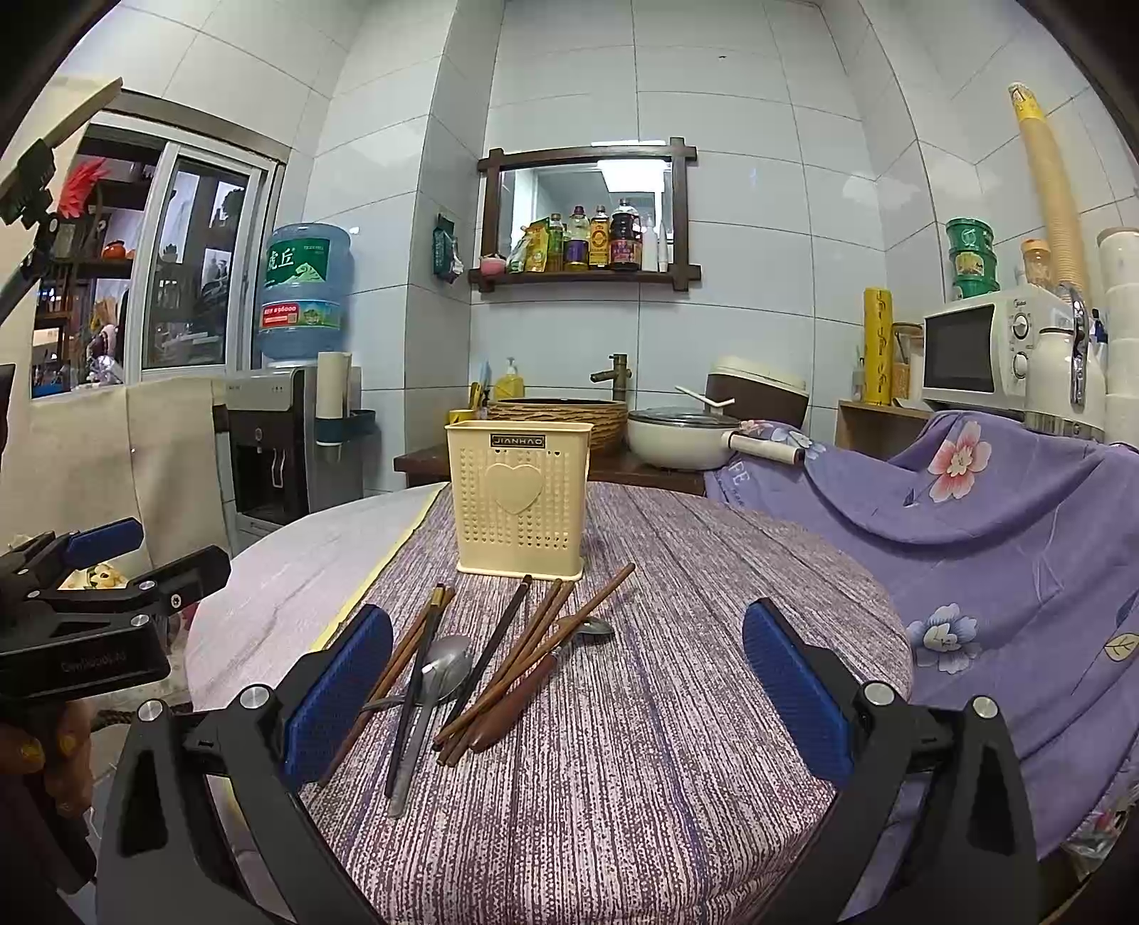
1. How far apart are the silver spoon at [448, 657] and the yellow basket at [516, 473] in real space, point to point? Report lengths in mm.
about 194 mm
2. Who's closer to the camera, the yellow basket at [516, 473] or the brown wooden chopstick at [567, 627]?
the brown wooden chopstick
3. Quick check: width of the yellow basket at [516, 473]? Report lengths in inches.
about 5.2 in
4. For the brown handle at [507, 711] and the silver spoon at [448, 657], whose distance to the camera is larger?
the silver spoon
